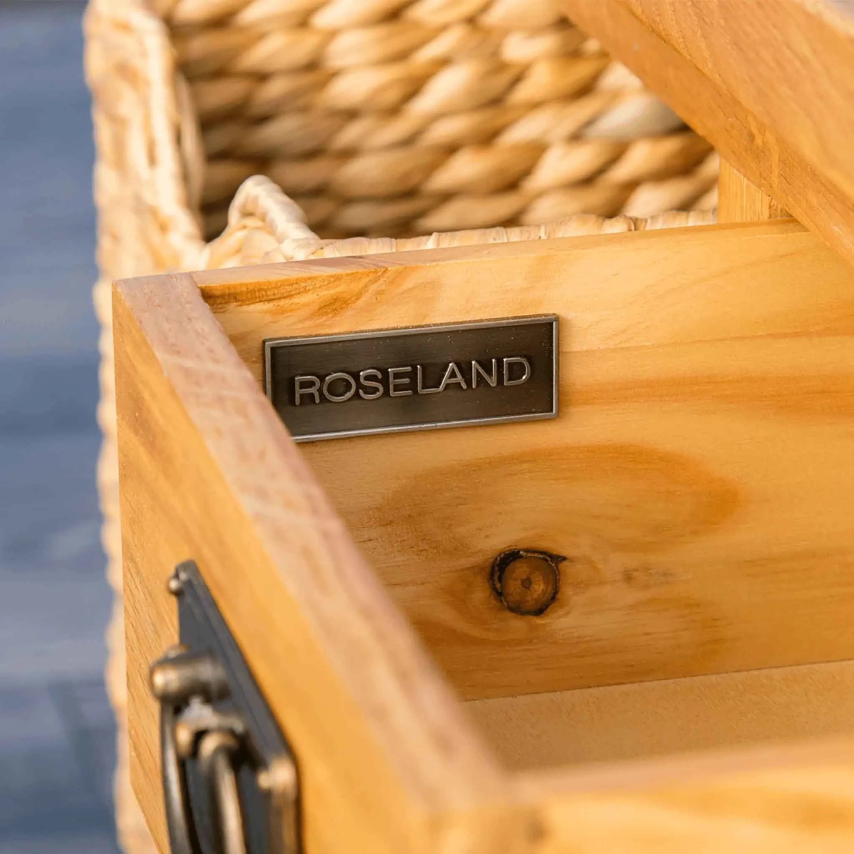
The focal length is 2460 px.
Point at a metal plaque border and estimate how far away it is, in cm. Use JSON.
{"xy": [422, 329], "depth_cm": 38.7}
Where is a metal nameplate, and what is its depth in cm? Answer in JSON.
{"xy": [415, 378], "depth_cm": 39.2}
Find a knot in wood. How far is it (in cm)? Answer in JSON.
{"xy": [526, 580], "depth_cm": 41.6}
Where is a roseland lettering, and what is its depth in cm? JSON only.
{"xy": [410, 380], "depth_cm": 39.2}
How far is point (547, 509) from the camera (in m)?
0.412
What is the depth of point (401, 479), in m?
0.401
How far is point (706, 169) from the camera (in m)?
0.584
